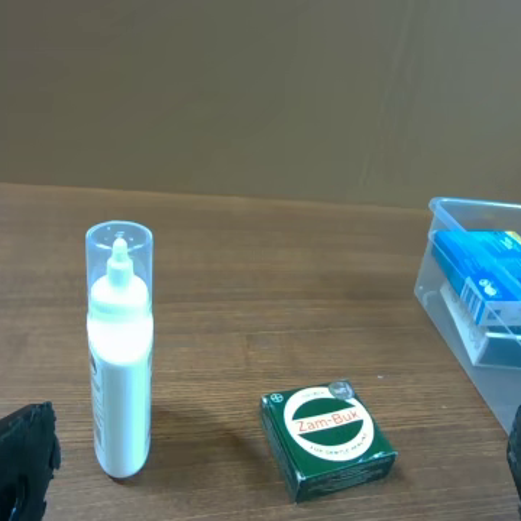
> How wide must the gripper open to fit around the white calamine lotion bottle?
about 2.7cm
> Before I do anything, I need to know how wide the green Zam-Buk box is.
about 6.4cm
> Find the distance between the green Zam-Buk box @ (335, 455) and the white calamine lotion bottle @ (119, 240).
about 16.8cm
